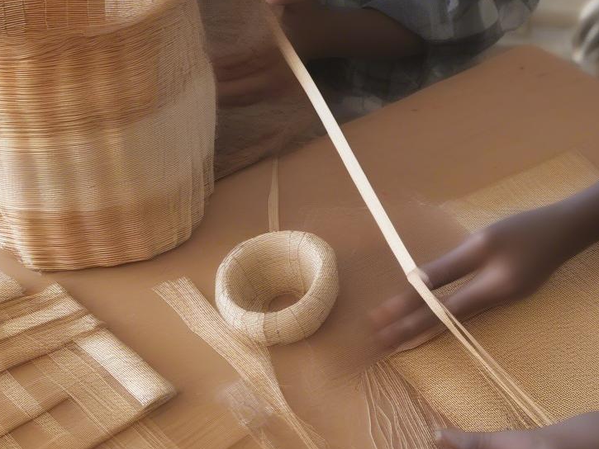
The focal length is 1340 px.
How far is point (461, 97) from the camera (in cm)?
126.7
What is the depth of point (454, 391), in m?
0.973
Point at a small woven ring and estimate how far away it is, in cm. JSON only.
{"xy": [275, 281], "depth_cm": 105.8}
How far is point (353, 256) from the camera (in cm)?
108.6
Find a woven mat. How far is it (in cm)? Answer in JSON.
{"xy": [578, 323], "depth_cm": 102.2}
